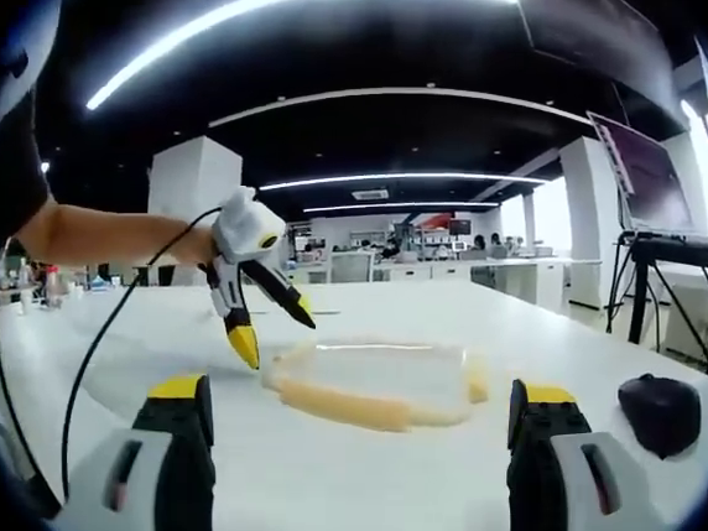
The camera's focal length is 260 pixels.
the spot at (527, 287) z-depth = 2463 millimeters
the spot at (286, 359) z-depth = 300 millimeters
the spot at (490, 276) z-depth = 3065 millimeters
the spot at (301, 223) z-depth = 5226 millimeters
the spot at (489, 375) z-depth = 219 millimeters
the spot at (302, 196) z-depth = 5464 millimeters
